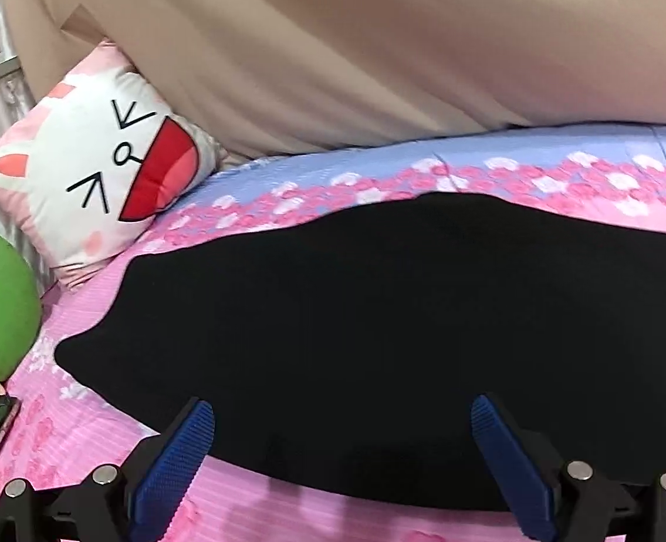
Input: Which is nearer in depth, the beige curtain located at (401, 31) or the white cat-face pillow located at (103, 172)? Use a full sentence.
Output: Between the beige curtain located at (401, 31) and the white cat-face pillow located at (103, 172), the one more in the foreground is the beige curtain.
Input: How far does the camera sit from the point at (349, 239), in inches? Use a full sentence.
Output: From the lens, the point at (349, 239) is about 11.2 inches away.
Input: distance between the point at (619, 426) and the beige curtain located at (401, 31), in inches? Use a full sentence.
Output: The distance of the point at (619, 426) from the beige curtain located at (401, 31) is about 16.3 inches.
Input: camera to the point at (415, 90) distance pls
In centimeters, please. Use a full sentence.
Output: The range from the camera to the point at (415, 90) is 41.2 centimeters.
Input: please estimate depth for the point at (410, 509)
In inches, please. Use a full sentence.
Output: The point at (410, 509) has a depth from the camera of 5.2 inches.
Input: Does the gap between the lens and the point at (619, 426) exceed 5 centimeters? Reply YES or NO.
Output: YES.
